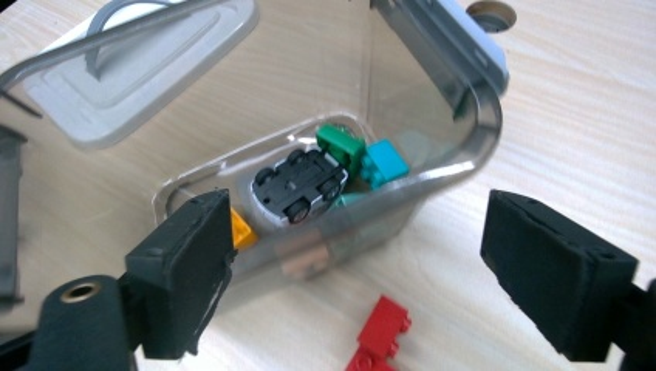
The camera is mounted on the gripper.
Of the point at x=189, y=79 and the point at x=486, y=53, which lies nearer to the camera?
point at x=486, y=53
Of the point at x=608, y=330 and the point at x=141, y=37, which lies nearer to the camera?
point at x=608, y=330
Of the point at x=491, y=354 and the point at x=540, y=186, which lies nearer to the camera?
point at x=491, y=354
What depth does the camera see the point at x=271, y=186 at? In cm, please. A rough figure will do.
23
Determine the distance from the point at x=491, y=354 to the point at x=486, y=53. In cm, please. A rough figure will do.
18
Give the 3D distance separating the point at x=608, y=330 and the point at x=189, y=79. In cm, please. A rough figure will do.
25
